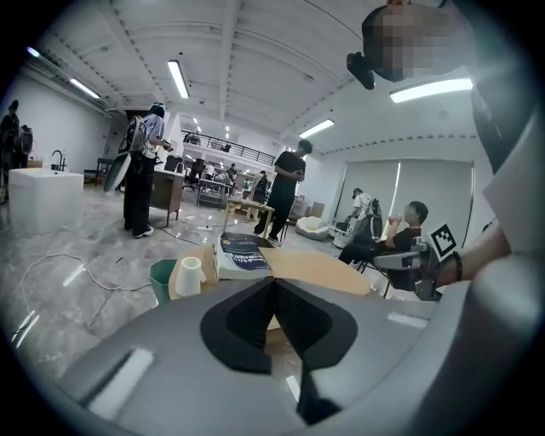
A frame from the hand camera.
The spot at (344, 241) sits 2967 mm from the camera.
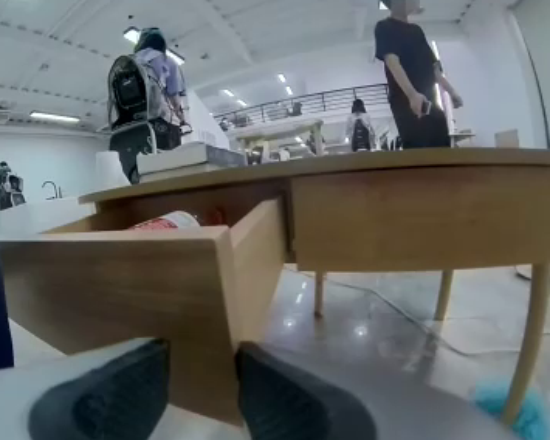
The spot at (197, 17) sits 2547 mm from the camera.
